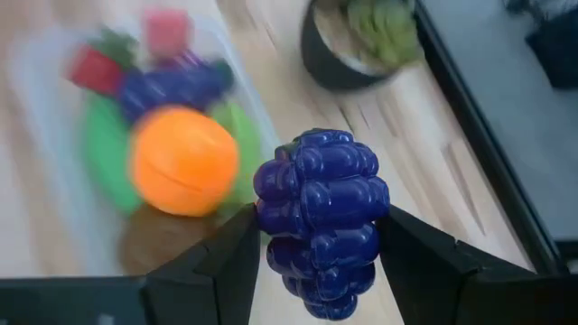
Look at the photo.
the orange lateral position vs fingertips: left 57 millimeters
camera range to the orange: 131 millimeters
